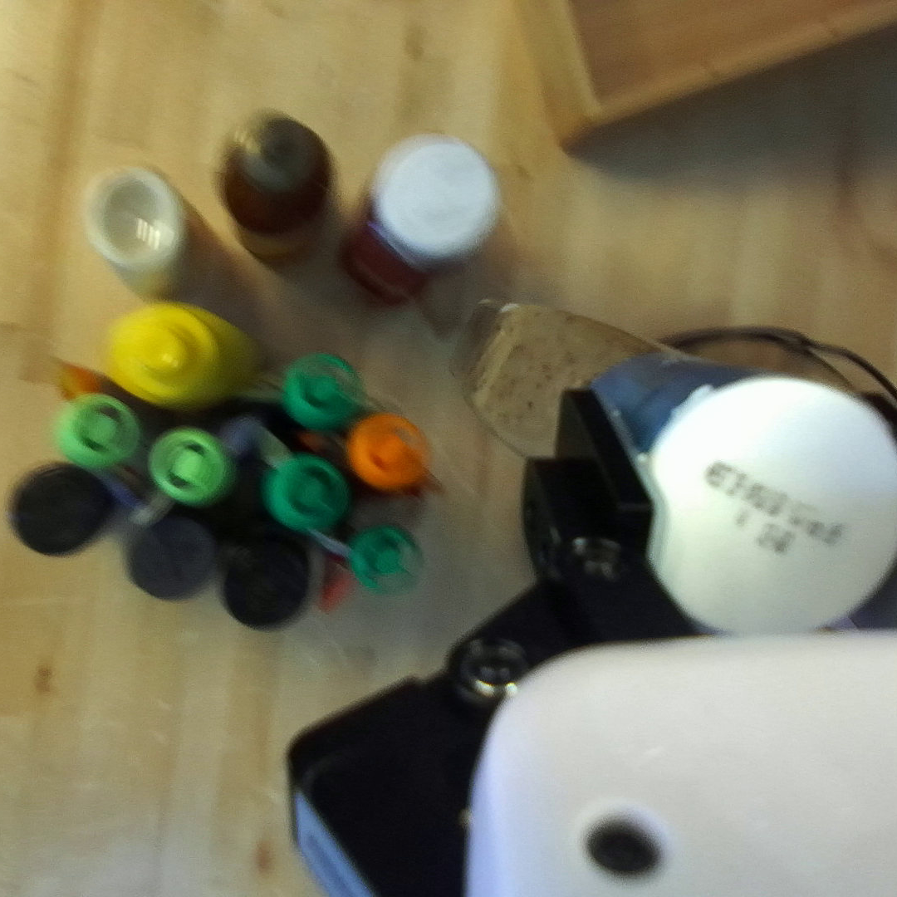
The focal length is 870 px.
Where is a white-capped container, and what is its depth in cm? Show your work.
Pixel: (138, 216)
Opposite edges: (98, 177), (183, 274)
Span in pixels = √((183 − 98)² + (274 − 177)²) = 129 px
Physical span ≈ 5.4 cm
Distance = focal length × physical span ÷ span in pixels = 870 × 5.4 ÷ 129 = 36.4 cm
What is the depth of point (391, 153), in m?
0.522
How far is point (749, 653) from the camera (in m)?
0.092
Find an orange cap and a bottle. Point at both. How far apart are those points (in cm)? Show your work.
Orange cap: pixel (387, 447), depth ≈ 37.2 cm
Bottle: pixel (431, 213), depth ≈ 37.7 cm
Difference across the image ≈ 10.3 cm
Depth difference = 37.7 − 37.2 = 0.5 cm
Straight-line distance = √(difference across the image² + depth difference²) = √(10.3² + 0.5²) = 10.3 cm
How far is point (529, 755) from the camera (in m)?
0.082
